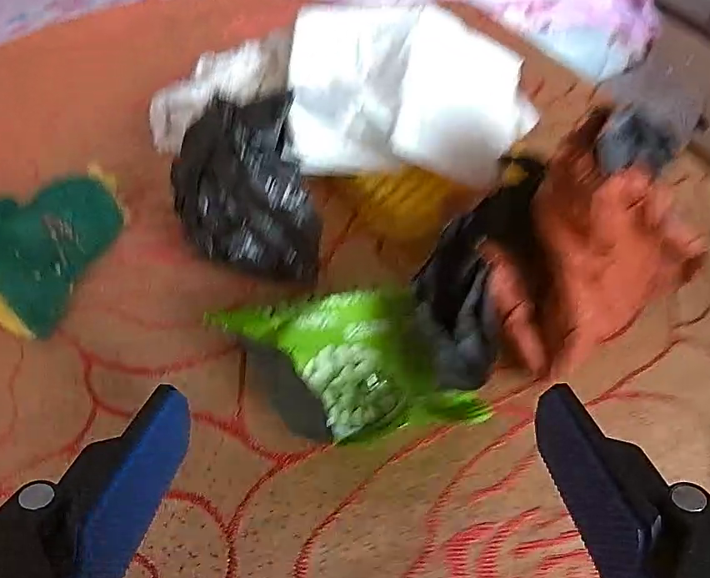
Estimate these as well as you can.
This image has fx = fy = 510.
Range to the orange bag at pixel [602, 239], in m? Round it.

Depth: 0.12 meters.

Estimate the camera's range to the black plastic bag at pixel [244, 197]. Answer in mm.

The camera is 136 millimeters from the black plastic bag at pixel [244, 197].

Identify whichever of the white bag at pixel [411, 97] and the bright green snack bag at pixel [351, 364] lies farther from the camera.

The white bag is further.

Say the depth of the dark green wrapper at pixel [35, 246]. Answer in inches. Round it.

Approximately 5 inches.

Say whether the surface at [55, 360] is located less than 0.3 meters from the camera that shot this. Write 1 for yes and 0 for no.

1

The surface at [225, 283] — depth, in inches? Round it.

It's 7 inches away.

